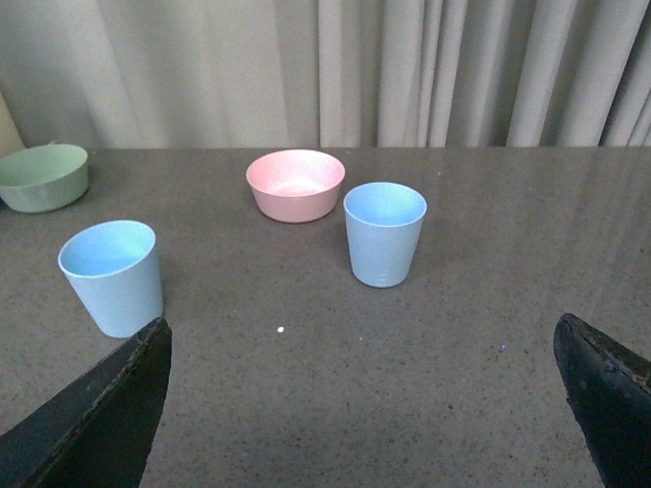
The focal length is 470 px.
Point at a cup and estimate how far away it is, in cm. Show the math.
Position in the image: (108, 282)
Edge pixels: (80, 299), (157, 251)
Apparent size = sqrt((157 - 80)**2 + (299 - 251)**2) = 91 px
True size ~ 7.0 cm
Depth = focal length * true size / apparent size = 470 * 7.0 / 91 = 36.2 cm
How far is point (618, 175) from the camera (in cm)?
66.7
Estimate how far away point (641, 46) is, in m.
0.64
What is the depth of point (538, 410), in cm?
34.1
